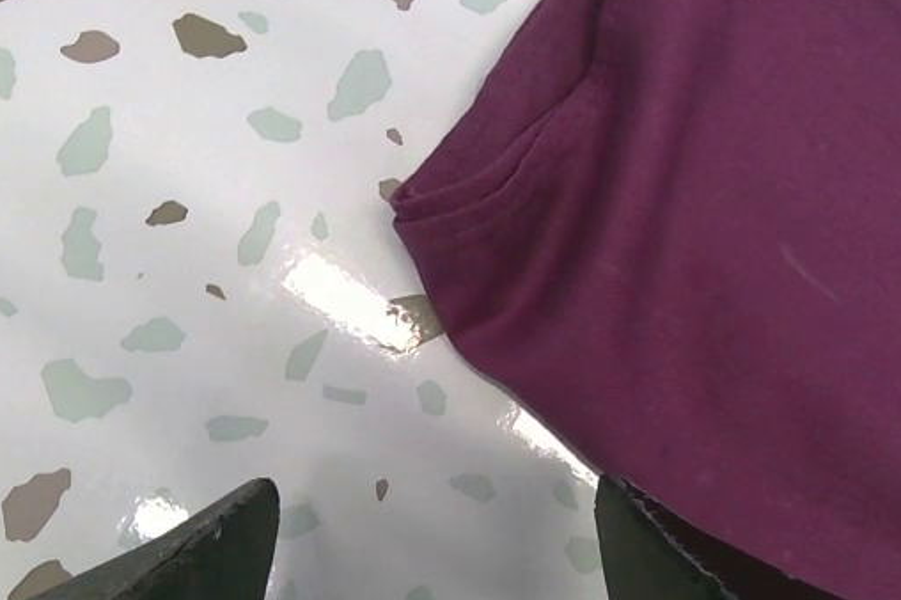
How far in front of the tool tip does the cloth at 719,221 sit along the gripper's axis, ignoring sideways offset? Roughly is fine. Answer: 0.06 meters
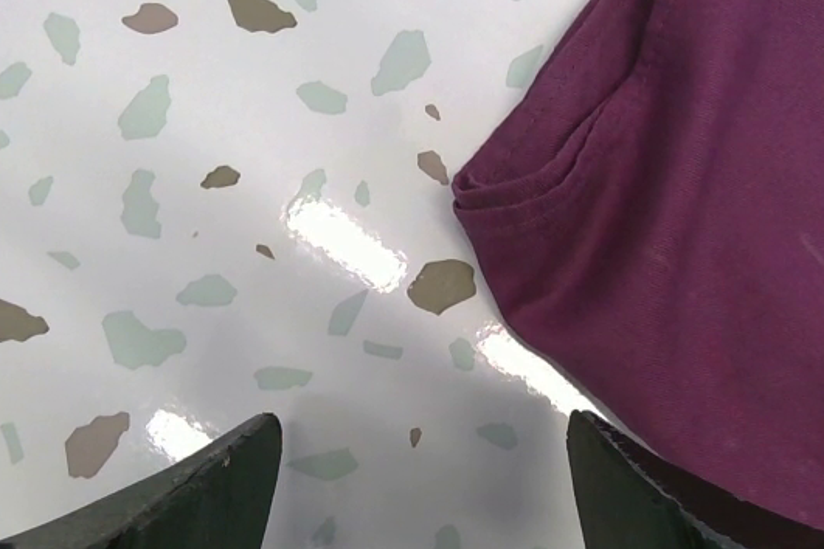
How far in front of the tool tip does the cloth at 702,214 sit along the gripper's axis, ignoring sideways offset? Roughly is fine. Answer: 0.05 meters
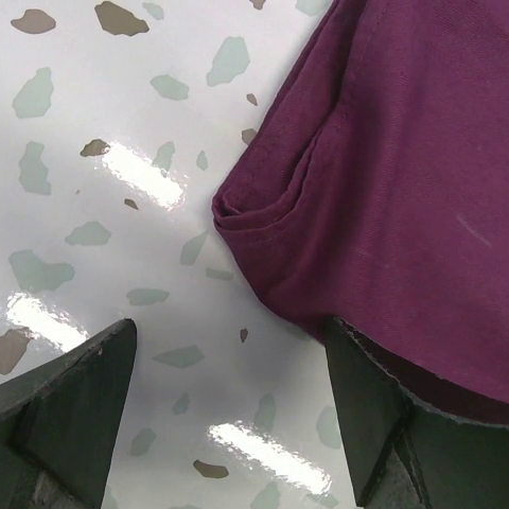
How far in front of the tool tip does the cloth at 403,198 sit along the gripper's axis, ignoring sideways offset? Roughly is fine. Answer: 0.04 meters
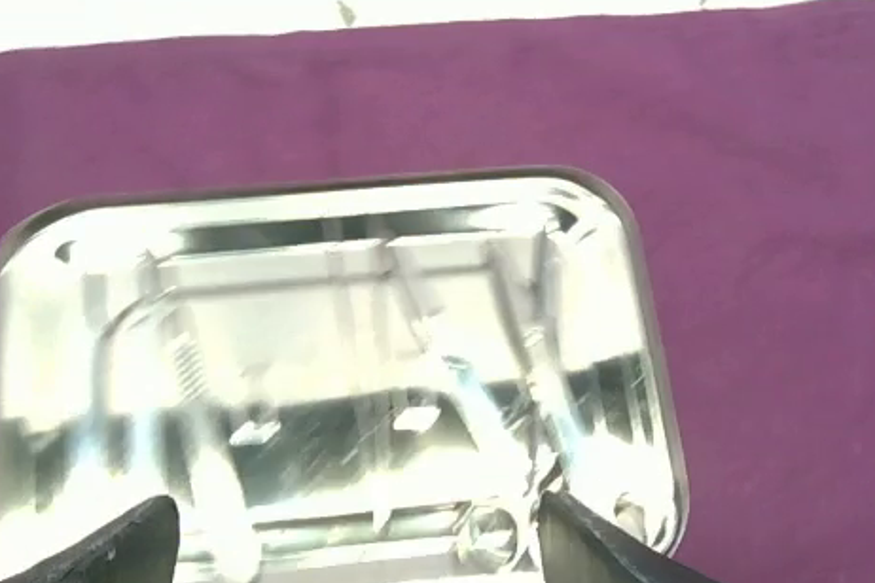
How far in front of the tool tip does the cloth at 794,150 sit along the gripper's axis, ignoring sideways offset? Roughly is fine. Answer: 0.20 meters
